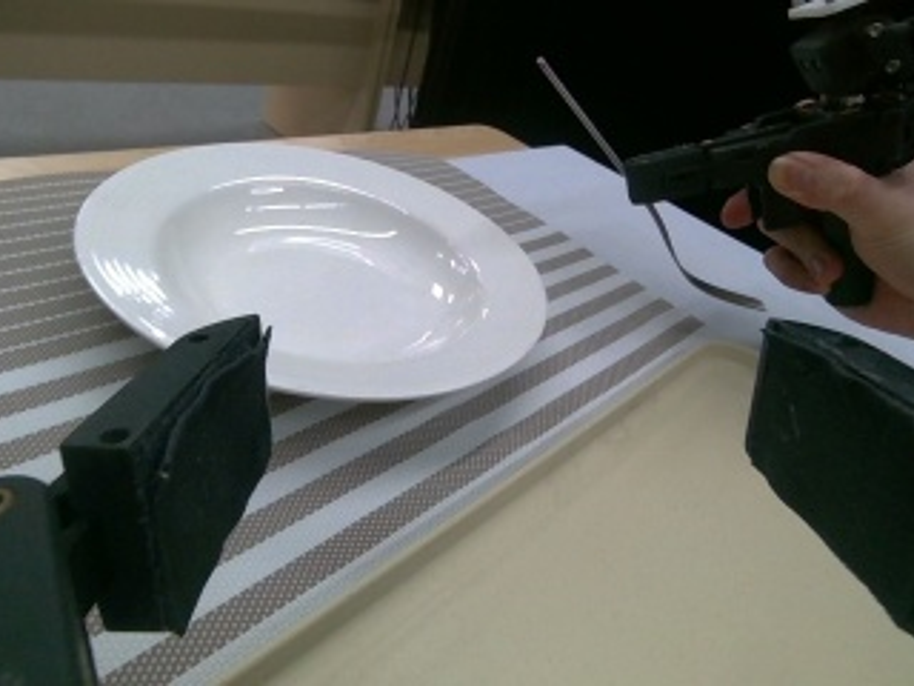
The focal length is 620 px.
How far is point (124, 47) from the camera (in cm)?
130.3
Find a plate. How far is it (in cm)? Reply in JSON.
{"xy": [284, 232], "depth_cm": 33.8}
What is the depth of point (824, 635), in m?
0.231
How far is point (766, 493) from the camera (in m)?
0.286
